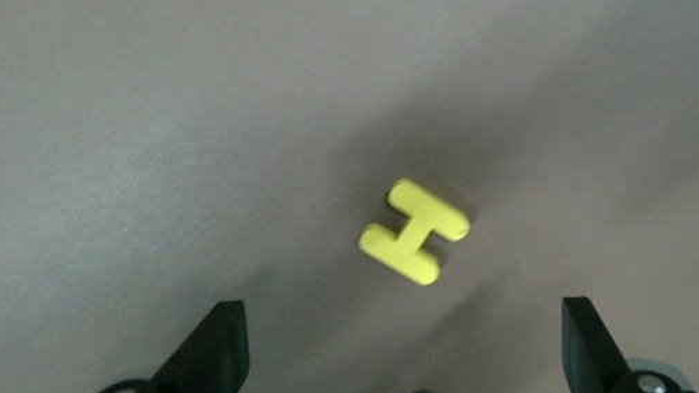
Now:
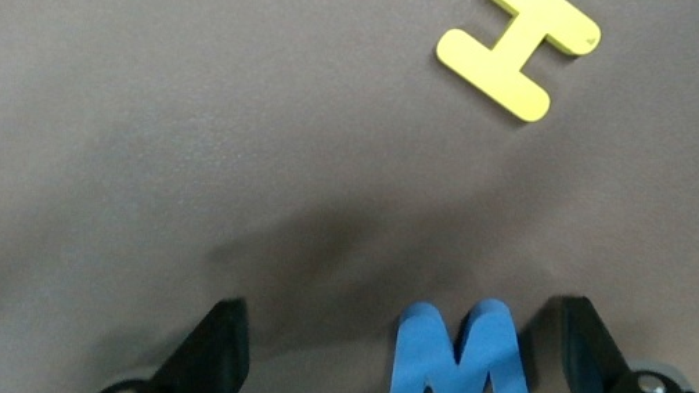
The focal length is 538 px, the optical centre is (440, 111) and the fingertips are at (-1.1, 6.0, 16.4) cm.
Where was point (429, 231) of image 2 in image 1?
[363, 352]
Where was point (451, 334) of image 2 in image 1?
out of view
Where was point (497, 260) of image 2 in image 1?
[414, 370]
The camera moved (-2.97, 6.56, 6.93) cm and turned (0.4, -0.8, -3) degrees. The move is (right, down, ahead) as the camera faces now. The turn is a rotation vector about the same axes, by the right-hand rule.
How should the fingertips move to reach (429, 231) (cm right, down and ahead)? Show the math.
Same point in image 1: (363, 352)
Lens distortion: small
Without the rotation = (363, 352) rotated by (-0.4, 0.8, 3) degrees = (358, 352)
Parallax in y = 352 - 231 = 121 px
Pixels from centre = 352 - 111 = 241 px
Depth = (focal length * move down - pixels from centre * move ahead) / parallax = (538 * 6.56 - 241 * 6.93) / 121 = (3529.28 - 1670.13) / 121 = 1859.15 / 121 = 15.4 cm
Right of the camera = (x - centre x) * depth / focal length = (429 - 440) * 15.4 / 538 = -0.3 cm
Down from the camera = (y - centre y) * depth / focal length = (231 - 111) * 15.4 / 538 = 3.4 cm
From the fingertips = (right, down, depth) - fingertips = (-0.3, 3.4, 15.4) - (-1.1, 6.0, 16.4) = (0.8, -2.6, -1.0) cm
Would the fingertips close on that exact spot? no
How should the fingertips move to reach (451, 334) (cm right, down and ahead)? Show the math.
Same point in image 1: out of view, so can't triangulate
Depth ≈ 15.0 cm
Right of the camera = (x - centre x) * depth / focal length = (451 - 440) * 15.0 / 538 = 0.3 cm
Down from the camera = (y - centre y) * depth / focal length = (334 - 111) * 15.0 / 538 = 6.2 cm
From the fingertips = (right, down, depth) - fingertips = (0.3, 6.2, 15.0) - (-1.1, 6.0, 16.4) = (1.4, 0.2, -1.4) cm
Would the fingertips close on that exact spot? yes
